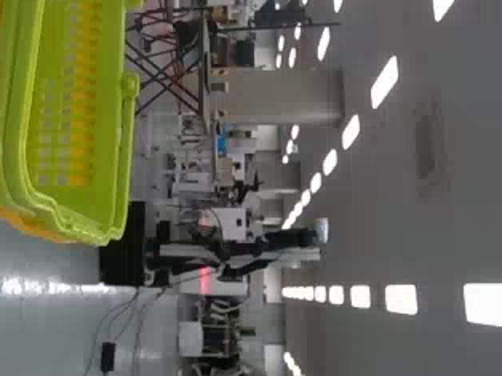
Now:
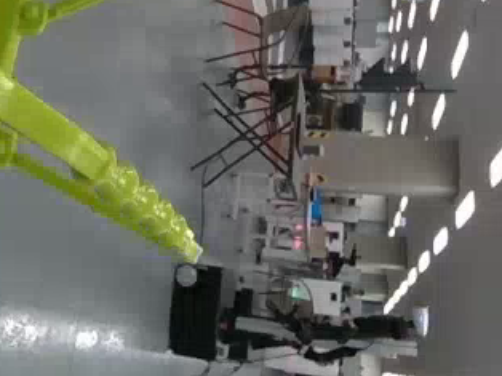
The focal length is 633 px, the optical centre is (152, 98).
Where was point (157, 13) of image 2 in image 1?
out of view
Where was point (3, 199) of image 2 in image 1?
out of view
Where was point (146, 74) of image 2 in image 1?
hidden
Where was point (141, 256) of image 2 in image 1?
hidden
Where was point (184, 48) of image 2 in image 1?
out of view
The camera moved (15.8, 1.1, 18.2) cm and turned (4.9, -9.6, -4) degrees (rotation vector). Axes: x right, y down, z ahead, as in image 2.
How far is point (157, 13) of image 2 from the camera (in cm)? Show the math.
Same point in image 1: out of view, so can't triangulate
Depth ≈ 377.2 cm
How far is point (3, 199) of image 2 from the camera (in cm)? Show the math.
Same point in image 1: out of view, so can't triangulate
Depth ≈ 213.7 cm
